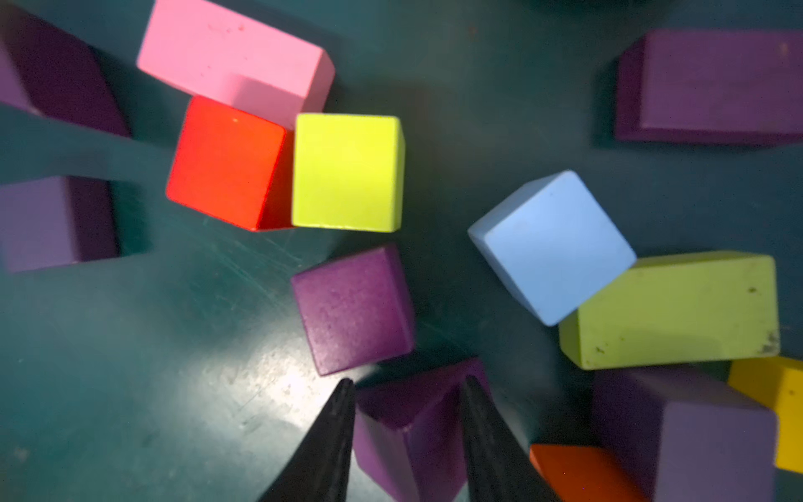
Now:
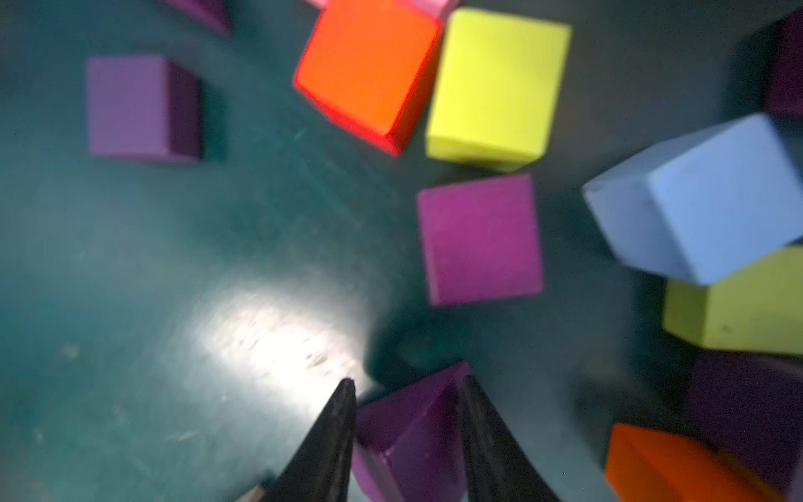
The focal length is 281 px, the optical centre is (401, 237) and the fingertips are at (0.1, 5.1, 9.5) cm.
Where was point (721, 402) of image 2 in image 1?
[610, 415]
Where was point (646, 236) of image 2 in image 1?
[506, 282]
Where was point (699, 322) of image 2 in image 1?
[577, 346]
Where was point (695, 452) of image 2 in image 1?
[599, 462]
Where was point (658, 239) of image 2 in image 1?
[511, 286]
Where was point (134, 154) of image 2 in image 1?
[50, 266]
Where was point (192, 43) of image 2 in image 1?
[99, 149]
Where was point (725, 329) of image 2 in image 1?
[599, 350]
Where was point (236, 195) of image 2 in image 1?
[157, 282]
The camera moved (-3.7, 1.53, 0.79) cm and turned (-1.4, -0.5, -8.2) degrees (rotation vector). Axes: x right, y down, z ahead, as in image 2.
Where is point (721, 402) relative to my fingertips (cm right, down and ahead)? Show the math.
Same point in image 1: (610, 415)
Lens distortion: small
With the camera's turn undone = (610, 415) rotated by (1.4, 0.5, 8.2) degrees = (584, 434)
Disparity in x = 584 - 721 = -137 px
Pixels from centre = 584 - 401 = 183 px
Depth = (focal length * move right - pixels from centre * move ahead) / disparity = (281 * (-3.7) - 183 * 0.79) / (-137) = (-1039.7 - 144.57) / (-137) = -1184.27 / (-137) = 8.6 cm
Right of the camera ≈ 9.8 cm
Down from the camera ≈ 4.8 cm
Offset = (right, down, depth) - fingertips = (9.8, 4.8, 8.6) - (0.1, 5.1, 9.5) = (9.7, -0.3, -0.9) cm
Between the fingers? no
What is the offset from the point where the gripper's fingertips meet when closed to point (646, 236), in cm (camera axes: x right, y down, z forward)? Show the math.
Same point in image 1: (506, 282)
Lens distortion: small
With the camera's turn undone = (506, 282) rotated by (1.4, 0.5, 8.2) degrees = (501, 290)
Disparity in x = 501 - 646 = -145 px
Pixels from centre = 501 - 401 = 100 px
Depth = (focal length * move right - pixels from centre * move ahead) / disparity = (281 * (-3.7) - 100 * 0.79) / (-145) = (-1039.7 - 79) / (-145) = -1118.7 / (-145) = 7.7 cm
Right of the camera = (x - centre x) * depth / focal length = (646 - 401) * 7.7 / 281 = 6.7 cm
Down from the camera = (y - centre y) * depth / focal length = (236 - 237) * 7.7 / 281 = 0.0 cm
Offset = (right, down, depth) - fingertips = (6.7, 0.0, 7.7) - (0.1, 5.1, 9.5) = (6.6, -5.1, -1.8) cm
Between the fingers? no
